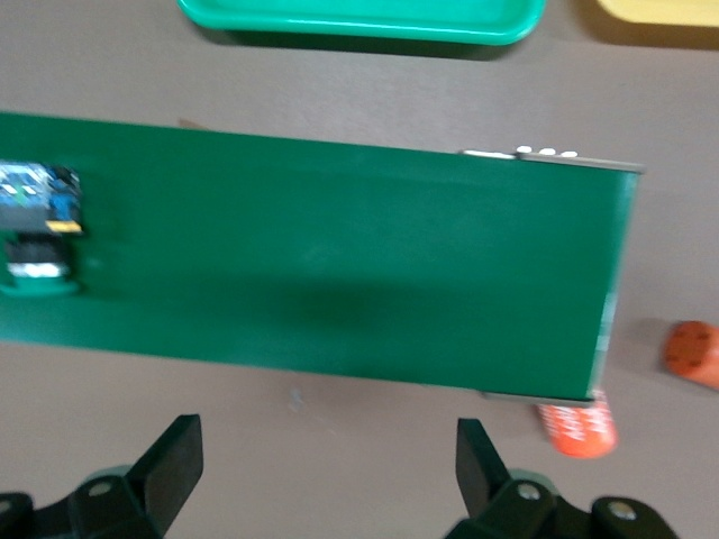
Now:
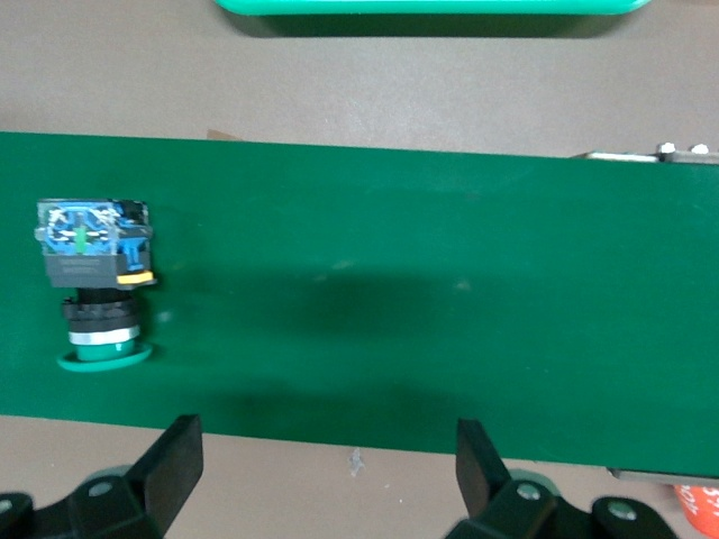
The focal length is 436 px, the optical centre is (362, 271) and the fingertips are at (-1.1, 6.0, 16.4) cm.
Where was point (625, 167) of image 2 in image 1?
[490, 163]
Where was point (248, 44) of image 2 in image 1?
[214, 50]
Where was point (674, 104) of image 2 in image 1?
[550, 116]
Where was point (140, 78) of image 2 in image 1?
[123, 72]
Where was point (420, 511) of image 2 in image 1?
[351, 441]
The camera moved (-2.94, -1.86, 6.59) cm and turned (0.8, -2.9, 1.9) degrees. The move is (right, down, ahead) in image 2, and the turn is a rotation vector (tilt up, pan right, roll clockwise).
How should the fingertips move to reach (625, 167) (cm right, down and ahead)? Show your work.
Match in image 1: (490, 163)
Lens distortion: small
Without the rotation = (490, 163) rotated by (-0.8, 2.9, -1.9) degrees = (510, 163)
Parallax in x = 510 − 625 = -115 px
Pixels from centre = 510 − 362 = 148 px
Depth = (focal length × move right − pixels from centre × move ahead) / parallax = (436 × (-2.94) − 148 × 6.59) / (-115) = (-1281.84 − 975.32) / (-115) = -2257.16 / (-115) = 19.6 cm
Right of the camera = (x − centre x) × depth / focal length = (625 − 362) × 19.6 / 436 = 11.8 cm
Down from the camera = (y − centre y) × depth / focal length = (167 − 271) × 19.6 / 436 = -4.7 cm
From the fingertips = (right, down, depth) − fingertips = (11.8, -4.7, 19.6) − (-1.1, 6.0, 16.4) = (12.9, -10.7, 3.2) cm
Would closing now pinch that exact spot? no
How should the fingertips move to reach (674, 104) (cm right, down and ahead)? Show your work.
Match in image 1: (550, 116)
Lens distortion: small
Without the rotation = (550, 116) rotated by (-0.8, 2.9, -1.9) degrees = (570, 113)
Parallax in x = 570 − 674 = -104 px
Pixels from centre = 570 − 362 = 208 px
Depth = (focal length × move right − pixels from centre × move ahead) / parallax = (436 × (-2.94) − 208 × 6.59) / (-104) = (-1281.84 − 1370.72) / (-104) = -2652.56 / (-104) = 25.5 cm
Right of the camera ≈ 18.5 cm
Down from the camera ≈ -9.9 cm
From the fingertips = (right, down, depth) − fingertips = (18.5, -9.9, 25.5) − (-1.1, 6.0, 16.4) = (19.6, -15.9, 9.1) cm
Would closing now pinch that exact spot? no
